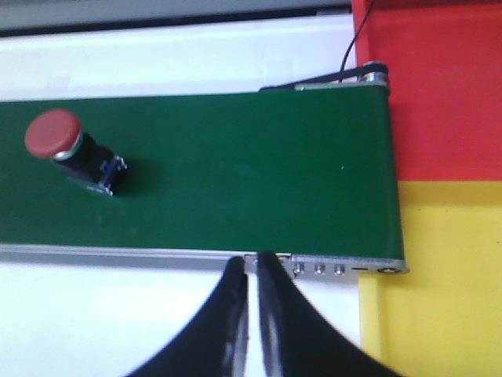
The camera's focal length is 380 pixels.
What's the left/right, up/down, in/out move that gets the jaws onto the yellow tray at (431,320)?
Answer:
139 millimetres right; 135 millimetres down; 142 millimetres forward.
in my own camera frame should I move up or down so I'm pointing straight at the red tray at (440,47)
Answer:
Up.
Which direction, left or right, aligns the end effector with the red tray at (440,47)?
Answer:
Right.
